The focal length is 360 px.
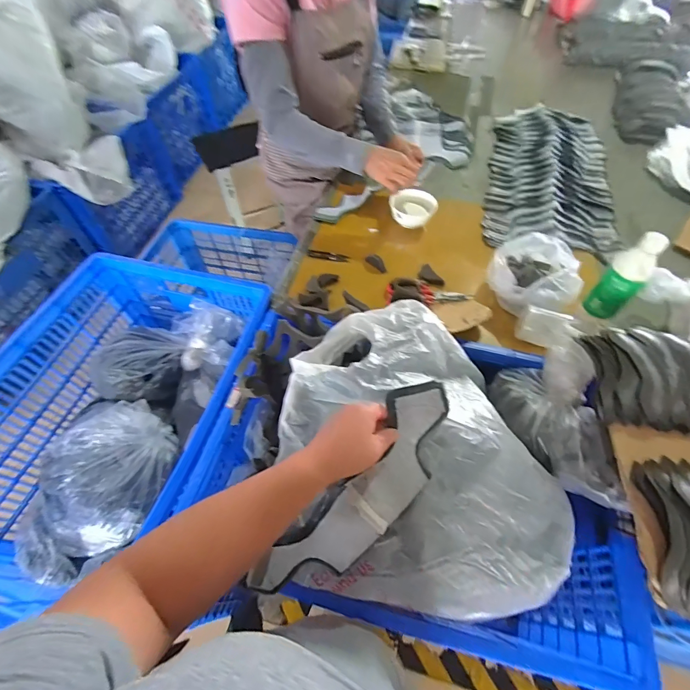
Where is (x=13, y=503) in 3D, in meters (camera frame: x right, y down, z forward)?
(-0.754, 0.361, 0.819)

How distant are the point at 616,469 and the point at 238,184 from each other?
6.472 ft

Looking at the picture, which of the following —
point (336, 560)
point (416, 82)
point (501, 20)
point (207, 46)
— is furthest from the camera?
point (207, 46)

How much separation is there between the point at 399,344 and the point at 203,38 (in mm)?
2643

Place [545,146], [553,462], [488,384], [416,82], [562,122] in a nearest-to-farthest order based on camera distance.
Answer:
1. [553,462]
2. [488,384]
3. [545,146]
4. [562,122]
5. [416,82]

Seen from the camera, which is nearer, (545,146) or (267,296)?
(267,296)

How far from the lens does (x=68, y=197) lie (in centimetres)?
147.4

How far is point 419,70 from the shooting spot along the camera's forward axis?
1493 millimetres

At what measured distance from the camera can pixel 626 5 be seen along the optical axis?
165.8 cm

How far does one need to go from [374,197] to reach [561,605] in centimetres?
97.5

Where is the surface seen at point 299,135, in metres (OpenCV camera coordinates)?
(-0.105, -0.488, 0.837)

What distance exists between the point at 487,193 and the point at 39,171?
172.2 cm

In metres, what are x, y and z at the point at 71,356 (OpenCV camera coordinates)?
(-0.714, 0.029, 0.938)

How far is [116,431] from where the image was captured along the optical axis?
0.768 m

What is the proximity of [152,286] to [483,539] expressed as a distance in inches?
38.83

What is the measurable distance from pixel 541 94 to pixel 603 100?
0.846 feet

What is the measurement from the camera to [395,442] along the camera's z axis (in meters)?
0.465

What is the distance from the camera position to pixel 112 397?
846mm

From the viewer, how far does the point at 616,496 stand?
49.4 cm

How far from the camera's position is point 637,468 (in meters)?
0.469

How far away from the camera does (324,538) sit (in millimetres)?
451

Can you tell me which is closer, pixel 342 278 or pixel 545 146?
pixel 342 278

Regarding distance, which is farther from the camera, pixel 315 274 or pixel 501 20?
pixel 501 20
